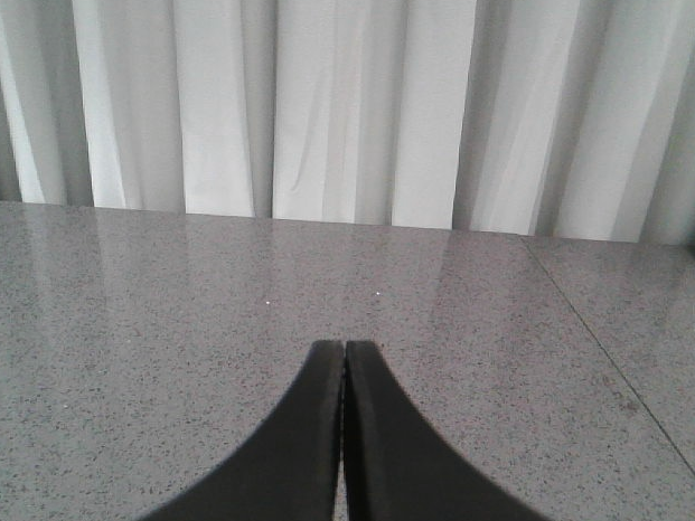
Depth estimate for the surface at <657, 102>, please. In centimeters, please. 74.7 cm
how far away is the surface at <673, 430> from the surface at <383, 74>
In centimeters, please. 53.3 cm
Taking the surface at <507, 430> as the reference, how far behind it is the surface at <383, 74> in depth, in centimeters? 27.8 cm
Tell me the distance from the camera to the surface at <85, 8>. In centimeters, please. 70.6 cm
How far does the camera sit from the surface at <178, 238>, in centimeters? 75.7 cm
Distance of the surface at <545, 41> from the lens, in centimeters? 69.7 cm
